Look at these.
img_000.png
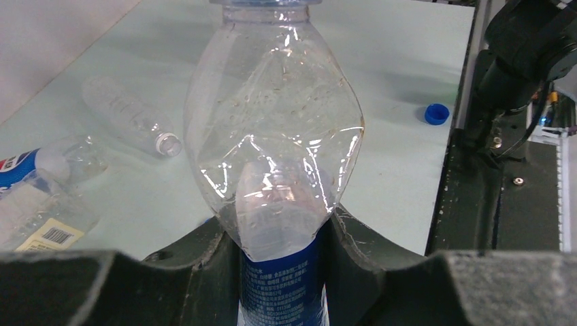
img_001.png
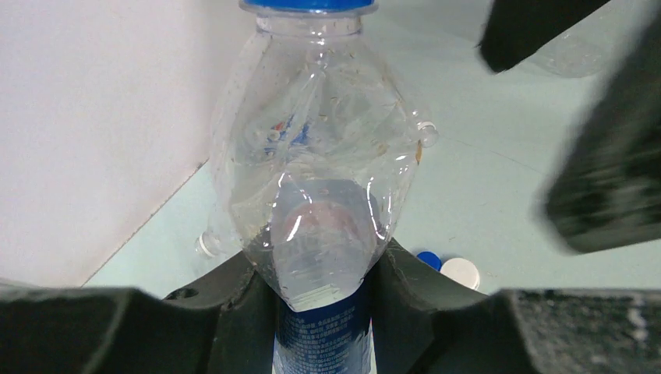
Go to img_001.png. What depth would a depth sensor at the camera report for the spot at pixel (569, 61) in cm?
42.0 cm.

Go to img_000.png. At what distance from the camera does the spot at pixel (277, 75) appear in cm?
8.8 cm.

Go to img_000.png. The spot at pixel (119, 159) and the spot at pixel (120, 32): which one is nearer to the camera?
The spot at pixel (119, 159).

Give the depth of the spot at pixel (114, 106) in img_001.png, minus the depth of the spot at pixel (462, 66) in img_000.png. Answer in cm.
8.5 cm.

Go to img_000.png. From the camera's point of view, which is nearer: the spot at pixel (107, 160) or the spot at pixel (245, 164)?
The spot at pixel (245, 164).

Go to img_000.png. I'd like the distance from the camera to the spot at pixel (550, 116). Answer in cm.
39.1 cm.

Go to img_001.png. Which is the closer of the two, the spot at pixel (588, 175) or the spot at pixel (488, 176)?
The spot at pixel (588, 175).

